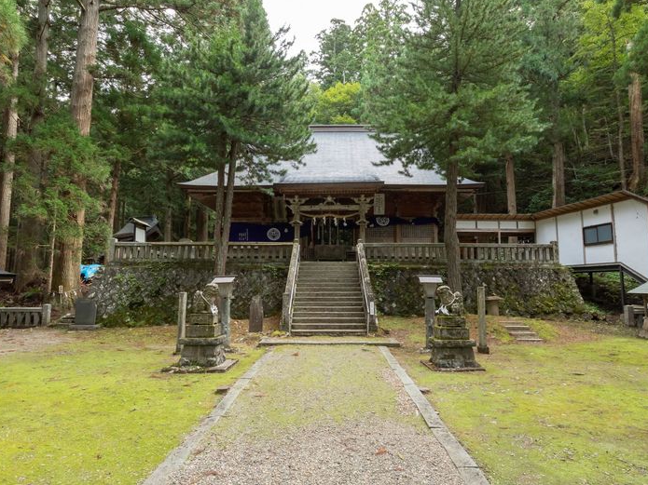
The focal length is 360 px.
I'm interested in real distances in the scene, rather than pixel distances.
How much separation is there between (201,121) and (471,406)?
10.9m

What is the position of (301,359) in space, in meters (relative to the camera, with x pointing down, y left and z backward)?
(2.49, 0.47, -7.70)

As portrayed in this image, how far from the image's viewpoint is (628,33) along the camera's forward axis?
18.1 m

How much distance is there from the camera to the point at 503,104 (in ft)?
34.5

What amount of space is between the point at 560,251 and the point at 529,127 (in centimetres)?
922

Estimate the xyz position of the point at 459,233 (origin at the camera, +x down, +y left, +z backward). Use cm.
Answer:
(-49, -722, -1922)

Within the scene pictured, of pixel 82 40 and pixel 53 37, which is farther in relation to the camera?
pixel 53 37

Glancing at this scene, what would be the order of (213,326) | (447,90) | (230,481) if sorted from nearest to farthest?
(230,481), (213,326), (447,90)

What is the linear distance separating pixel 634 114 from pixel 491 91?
503 inches

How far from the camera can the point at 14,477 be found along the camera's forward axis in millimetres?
3107

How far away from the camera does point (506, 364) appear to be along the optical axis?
24.4 feet

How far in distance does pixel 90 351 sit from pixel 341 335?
21.0ft

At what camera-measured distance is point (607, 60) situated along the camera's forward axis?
19.2 meters

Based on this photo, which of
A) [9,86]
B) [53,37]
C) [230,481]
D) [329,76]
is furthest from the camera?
[329,76]

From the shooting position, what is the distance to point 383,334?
408 inches

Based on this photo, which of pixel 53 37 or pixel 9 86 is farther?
pixel 53 37

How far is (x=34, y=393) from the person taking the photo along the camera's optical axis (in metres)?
5.55

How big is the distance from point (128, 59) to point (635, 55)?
19533 mm

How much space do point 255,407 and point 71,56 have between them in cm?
2181

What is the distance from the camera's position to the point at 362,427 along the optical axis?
4051mm

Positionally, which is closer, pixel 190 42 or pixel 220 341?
pixel 220 341

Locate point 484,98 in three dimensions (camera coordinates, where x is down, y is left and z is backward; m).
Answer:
(-3.87, -4.30, -9.64)

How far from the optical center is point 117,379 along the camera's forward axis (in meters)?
6.33
